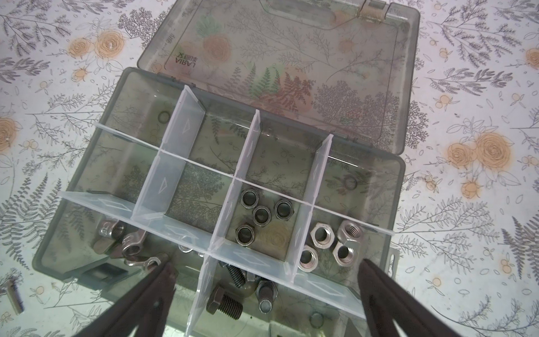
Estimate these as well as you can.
[request] Is the gripper more to the left than the lid is? True or false?
[reply] True.
[request] Is the gripper more to the left than the pale divider at 205,284 is? True or false?
[reply] False.
[request] How far in the gripper's pointing direction does the pale divider at 205,284 lie beyond the fingertips? I need it in mm.
[reply] ~44mm.
